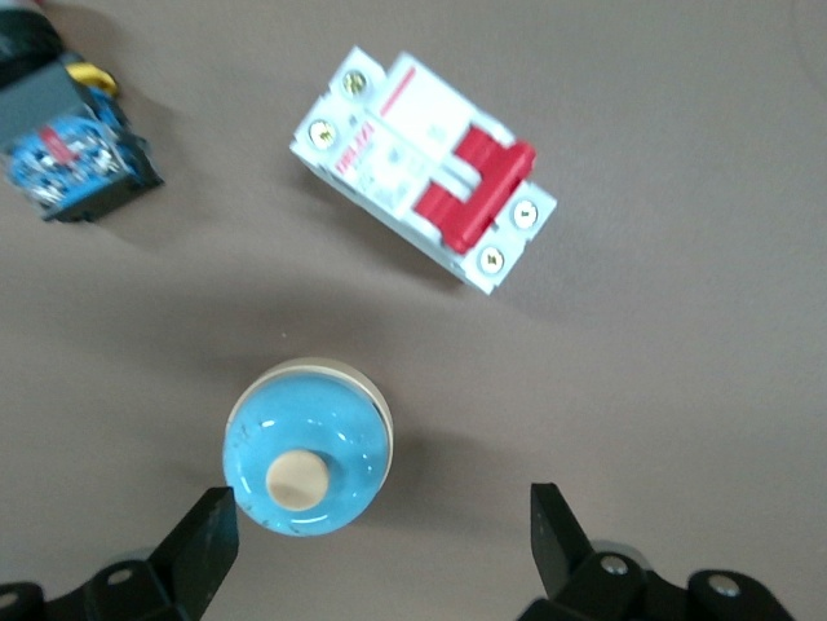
### Quick one: gripper-relative move to the glossy blue bell near (306, 446), all three components?
Go 25 millimetres left, 16 millimetres up and 2 millimetres forward.

